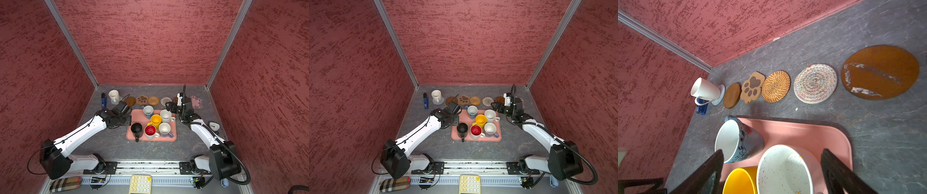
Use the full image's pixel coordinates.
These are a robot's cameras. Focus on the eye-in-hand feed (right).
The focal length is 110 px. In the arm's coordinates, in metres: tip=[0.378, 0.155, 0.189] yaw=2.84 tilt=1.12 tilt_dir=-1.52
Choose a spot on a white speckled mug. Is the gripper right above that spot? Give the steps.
White speckled mug: pixel (785, 167)
Spot straight below the gripper: (803, 158)
Offset right in the picture ≈ -0.070 m
Offset up in the picture ≈ -0.012 m
Picture right, in the arm's axes = (cos(yaw), sin(yaw)) = (cos(2.84), sin(2.84)) = (-0.955, 0.297)
Picture up, in the arm's axes = (-sin(yaw), cos(yaw)) = (-0.297, -0.955)
Move = offset right × picture right + offset up × picture up = -0.070 × (-0.955, 0.297) + (-0.012) × (-0.297, -0.955) = (0.070, -0.009) m
New position = tip + move = (0.378, 0.155) + (0.070, -0.009) = (0.448, 0.146) m
Length of the move = √(0.070² + (-0.009)²) = 0.071 m
Lined up (within 0.02 m)? 0.071 ≥ 0.02, so no
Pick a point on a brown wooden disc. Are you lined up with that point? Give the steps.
Brown wooden disc: pixel (732, 95)
Spot straight below the gripper: (803, 158)
Offset right in the picture ≈ -0.301 m
Offset up in the picture ≈ 0.229 m
Picture right, in the arm's axes = (cos(yaw), sin(yaw)) = (cos(2.84), sin(2.84)) = (-0.955, 0.297)
Picture up, in the arm's axes = (-sin(yaw), cos(yaw)) = (-0.297, -0.955)
Move = offset right × picture right + offset up × picture up = -0.301 × (-0.955, 0.297) + 0.229 × (-0.297, -0.955) = (0.219, -0.308) m
New position = tip + move = (0.378, 0.155) + (0.219, -0.308) = (0.597, -0.153) m
Length of the move = √(0.219² + (-0.308)²) = 0.378 m
Lined up (within 0.02 m)? 0.378 ≥ 0.02, so no
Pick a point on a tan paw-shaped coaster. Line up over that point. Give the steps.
Tan paw-shaped coaster: pixel (751, 87)
Spot straight below the gripper: (803, 158)
Offset right in the picture ≈ -0.194 m
Offset up in the picture ≈ 0.230 m
Picture right, in the arm's axes = (cos(yaw), sin(yaw)) = (cos(2.84), sin(2.84)) = (-0.955, 0.297)
Picture up, in the arm's axes = (-sin(yaw), cos(yaw)) = (-0.297, -0.955)
Move = offset right × picture right + offset up × picture up = -0.194 × (-0.955, 0.297) + 0.230 × (-0.297, -0.955) = (0.117, -0.277) m
New position = tip + move = (0.378, 0.155) + (0.117, -0.277) = (0.495, -0.122) m
Length of the move = √(0.117² + (-0.277)²) = 0.301 m
Lined up already (within 0.02 m)? 0.301 ≥ 0.02, so no
